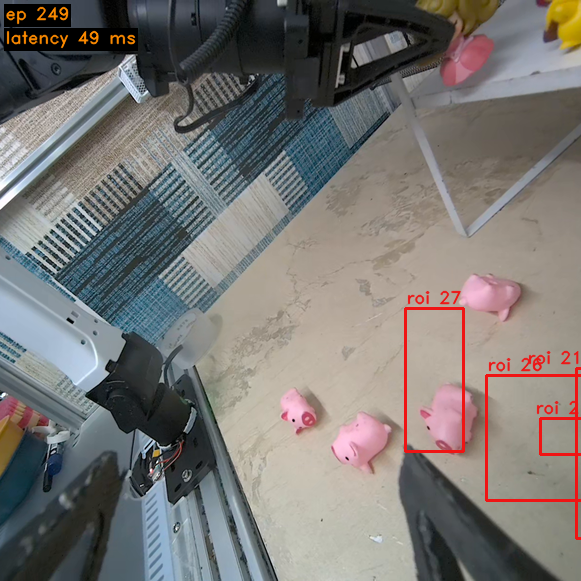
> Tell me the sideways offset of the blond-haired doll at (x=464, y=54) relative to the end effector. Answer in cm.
right 13.6
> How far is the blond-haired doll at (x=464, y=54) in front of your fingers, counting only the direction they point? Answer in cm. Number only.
19.0
